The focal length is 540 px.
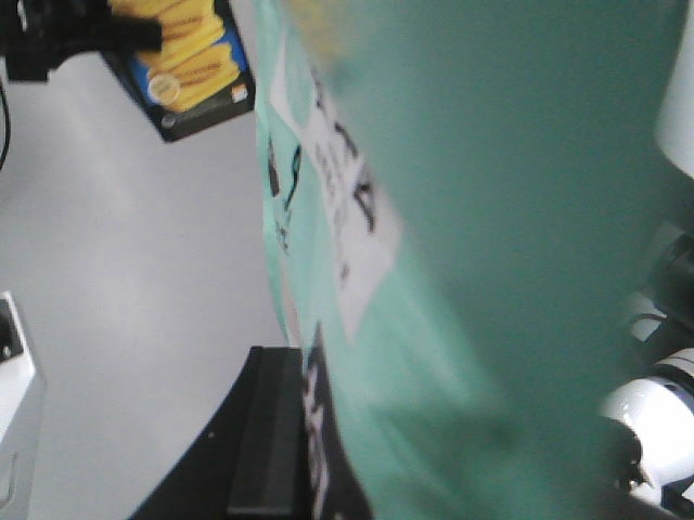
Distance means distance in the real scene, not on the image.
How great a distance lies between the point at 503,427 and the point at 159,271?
1.424 m

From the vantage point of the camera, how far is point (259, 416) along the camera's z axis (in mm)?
94

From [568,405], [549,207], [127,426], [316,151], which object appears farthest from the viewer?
[127,426]

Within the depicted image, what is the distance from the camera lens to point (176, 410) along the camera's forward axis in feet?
4.145

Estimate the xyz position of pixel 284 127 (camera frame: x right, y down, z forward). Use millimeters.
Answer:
(-17, -31, 145)

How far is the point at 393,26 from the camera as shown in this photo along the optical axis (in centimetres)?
12.7

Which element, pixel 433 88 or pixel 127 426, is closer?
pixel 433 88

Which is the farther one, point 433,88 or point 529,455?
point 433,88

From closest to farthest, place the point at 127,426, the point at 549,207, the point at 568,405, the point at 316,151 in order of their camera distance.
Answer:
the point at 316,151, the point at 549,207, the point at 568,405, the point at 127,426

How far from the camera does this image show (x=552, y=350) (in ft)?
0.496

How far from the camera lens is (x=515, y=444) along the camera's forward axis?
8.2 cm

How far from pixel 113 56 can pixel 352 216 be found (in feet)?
1.048

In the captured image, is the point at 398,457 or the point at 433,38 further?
the point at 433,38

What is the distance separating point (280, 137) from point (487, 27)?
0.205 feet

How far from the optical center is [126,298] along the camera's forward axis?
1372 mm

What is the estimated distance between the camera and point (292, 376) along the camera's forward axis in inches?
4.16

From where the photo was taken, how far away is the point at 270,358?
112 millimetres

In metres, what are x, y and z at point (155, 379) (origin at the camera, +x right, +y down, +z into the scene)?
(-0.460, 0.331, 1.293)

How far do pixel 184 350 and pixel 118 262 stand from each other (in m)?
0.298

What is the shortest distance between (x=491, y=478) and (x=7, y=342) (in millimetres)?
499

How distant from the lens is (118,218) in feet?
4.741

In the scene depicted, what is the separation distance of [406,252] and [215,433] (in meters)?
0.043

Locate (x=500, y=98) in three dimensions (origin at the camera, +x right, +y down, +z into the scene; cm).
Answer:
(4.8, -4.5, 16.7)
